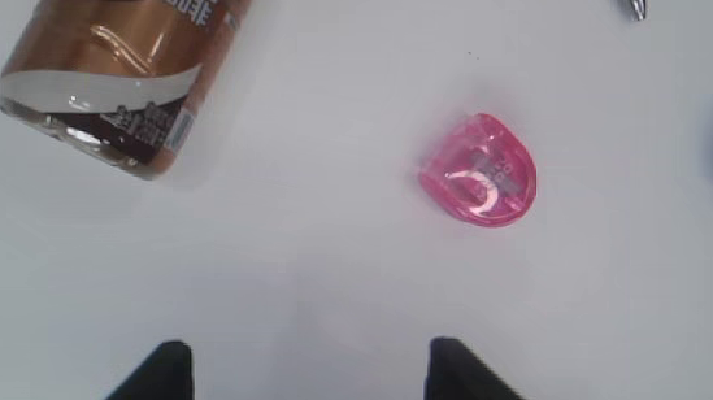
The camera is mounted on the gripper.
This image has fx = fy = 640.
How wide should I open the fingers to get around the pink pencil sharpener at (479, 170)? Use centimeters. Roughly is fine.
4
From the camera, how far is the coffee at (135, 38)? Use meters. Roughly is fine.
0.18
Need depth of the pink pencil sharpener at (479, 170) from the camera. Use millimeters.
243
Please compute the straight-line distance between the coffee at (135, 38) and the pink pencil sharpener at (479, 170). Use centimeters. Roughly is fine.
13
